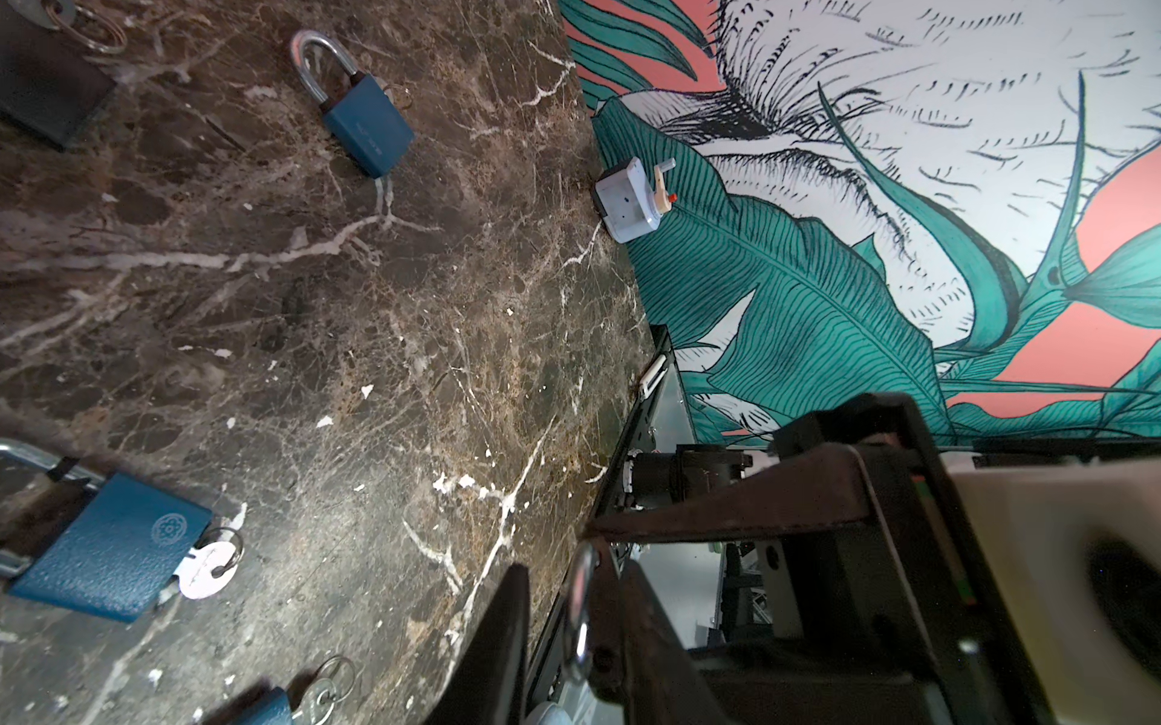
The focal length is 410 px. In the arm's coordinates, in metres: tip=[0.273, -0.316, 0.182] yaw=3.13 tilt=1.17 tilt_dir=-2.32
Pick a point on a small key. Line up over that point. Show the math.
Small key: at (320, 698)
Where the gripper would land: (236, 535)
Gap right in the picture ≈ 0.046 m
Gap up in the picture ≈ -0.071 m
Picture right, in the arm's axes = (cos(yaw), sin(yaw)) = (cos(3.13), sin(3.13)) = (-1.000, 0.012)
Picture up, in the arm's axes = (-sin(yaw), cos(yaw)) = (-0.012, -1.000)
Move = gap right × picture right + gap up × picture up = 0.046 × (-1.000, 0.012) + (-0.071) × (-0.012, -1.000) = (-0.045, 0.072) m
Goal = tip + move = (0.273, -0.316) + (-0.045, 0.072) = (0.228, -0.244) m
Length of the move = √((-0.045)² + 0.072²) = 0.085 m
Lined up before moving (within 0.02 m)? 0.085 ≥ 0.02, so no
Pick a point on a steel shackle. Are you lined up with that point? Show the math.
Steel shackle: at (304, 38)
Where the gripper would land: (236, 535)
Gap right in the picture ≈ -0.020 m (as if seen from straight overhead; perspective puts the point's pixel right of the landing spot)
Gap up in the picture ≈ 0.232 m
Picture right, in the arm's axes = (cos(yaw), sin(yaw)) = (cos(3.13), sin(3.13)) = (-1.000, 0.012)
Picture up, in the arm's axes = (-sin(yaw), cos(yaw)) = (-0.012, -1.000)
Move = gap right × picture right + gap up × picture up = -0.020 × (-1.000, 0.012) + 0.232 × (-0.012, -1.000) = (0.017, -0.232) m
Goal = tip + move = (0.273, -0.316) + (0.017, -0.232) = (0.290, -0.548) m
Length of the move = √(0.017² + (-0.232)²) = 0.233 m
Lined up (within 0.02 m)? 0.233 ≥ 0.02, so no
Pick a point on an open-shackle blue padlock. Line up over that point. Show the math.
Open-shackle blue padlock: at (364, 119)
Where the gripper would land: (236, 535)
Gap right in the picture ≈ 0.015 m
Gap up in the picture ≈ 0.209 m
Picture right, in the arm's axes = (cos(yaw), sin(yaw)) = (cos(3.13), sin(3.13)) = (-1.000, 0.012)
Picture up, in the arm's axes = (-sin(yaw), cos(yaw)) = (-0.012, -1.000)
Move = gap right × picture right + gap up × picture up = 0.015 × (-1.000, 0.012) + 0.209 × (-0.012, -1.000) = (-0.018, -0.209) m
Goal = tip + move = (0.273, -0.316) + (-0.018, -0.209) = (0.255, -0.525) m
Length of the move = √((-0.018)² + (-0.209)²) = 0.210 m
Lined up before moving (within 0.02 m)? 0.210 ≥ 0.02, so no
